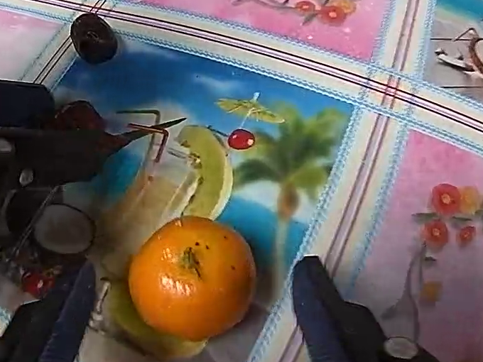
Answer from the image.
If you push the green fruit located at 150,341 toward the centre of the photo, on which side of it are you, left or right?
Left.
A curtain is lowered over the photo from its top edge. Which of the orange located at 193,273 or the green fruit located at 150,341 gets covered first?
The orange.
